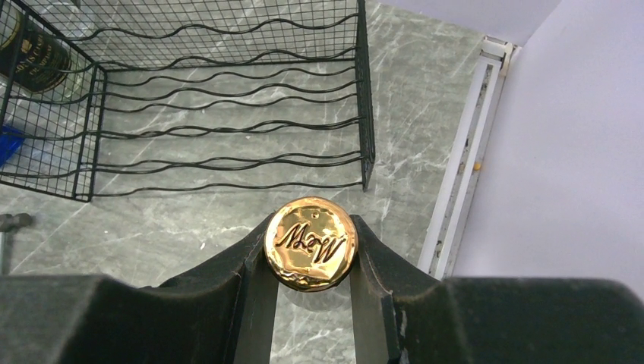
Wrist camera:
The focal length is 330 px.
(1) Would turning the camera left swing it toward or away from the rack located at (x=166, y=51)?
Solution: Toward
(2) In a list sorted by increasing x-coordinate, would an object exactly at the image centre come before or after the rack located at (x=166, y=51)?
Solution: After
